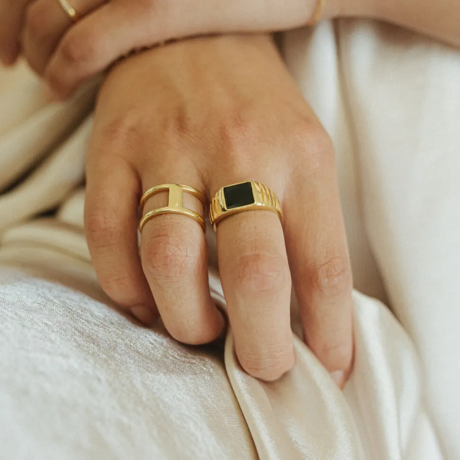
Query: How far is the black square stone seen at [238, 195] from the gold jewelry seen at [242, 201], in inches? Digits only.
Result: 0.1
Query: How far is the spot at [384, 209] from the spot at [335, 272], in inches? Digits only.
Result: 1.6
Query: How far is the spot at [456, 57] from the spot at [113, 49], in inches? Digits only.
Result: 4.9
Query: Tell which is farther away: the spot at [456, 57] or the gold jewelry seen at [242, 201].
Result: spot at [456, 57]
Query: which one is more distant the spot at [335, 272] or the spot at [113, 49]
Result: spot at [113, 49]
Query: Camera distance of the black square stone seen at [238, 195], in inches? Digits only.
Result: 8.1
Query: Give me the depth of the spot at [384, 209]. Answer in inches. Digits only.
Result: 9.5
